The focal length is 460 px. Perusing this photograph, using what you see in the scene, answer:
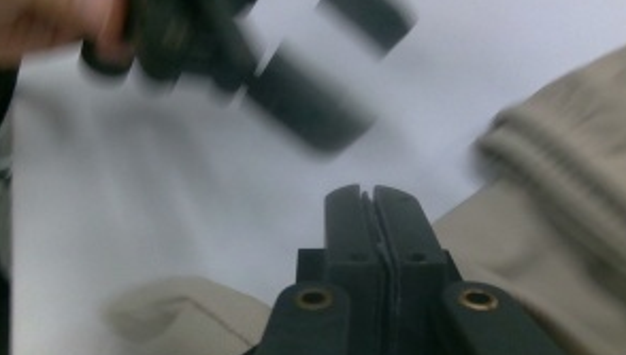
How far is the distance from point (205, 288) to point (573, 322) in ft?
0.446

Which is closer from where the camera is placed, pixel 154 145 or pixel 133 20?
pixel 133 20

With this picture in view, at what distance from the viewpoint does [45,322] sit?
18.6cm

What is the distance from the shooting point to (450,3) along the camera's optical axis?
29.6cm

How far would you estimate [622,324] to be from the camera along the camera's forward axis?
0.156m

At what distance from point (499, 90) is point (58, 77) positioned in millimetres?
260

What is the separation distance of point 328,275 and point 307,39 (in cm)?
23.5

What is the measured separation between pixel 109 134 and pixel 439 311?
0.229 metres

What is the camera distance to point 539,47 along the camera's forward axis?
0.258 meters

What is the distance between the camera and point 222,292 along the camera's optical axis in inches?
6.99

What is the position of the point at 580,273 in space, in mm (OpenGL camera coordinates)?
(100, -36, -169)

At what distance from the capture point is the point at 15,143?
0.838 ft

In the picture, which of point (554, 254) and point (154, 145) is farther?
point (154, 145)

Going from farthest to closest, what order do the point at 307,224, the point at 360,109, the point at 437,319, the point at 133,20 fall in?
the point at 360,109 → the point at 307,224 → the point at 133,20 → the point at 437,319

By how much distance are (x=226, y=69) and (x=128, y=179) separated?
0.092m

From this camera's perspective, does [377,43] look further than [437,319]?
Yes

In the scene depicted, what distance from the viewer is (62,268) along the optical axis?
201 mm

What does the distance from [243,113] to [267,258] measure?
0.299ft

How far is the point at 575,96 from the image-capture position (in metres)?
0.224

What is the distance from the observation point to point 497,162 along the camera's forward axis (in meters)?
0.206

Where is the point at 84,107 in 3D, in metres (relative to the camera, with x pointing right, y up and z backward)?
(-0.131, 0.040, -0.270)

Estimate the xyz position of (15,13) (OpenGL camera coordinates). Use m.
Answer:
(-0.120, 0.066, -0.192)

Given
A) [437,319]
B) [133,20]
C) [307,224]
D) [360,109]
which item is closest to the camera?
[437,319]
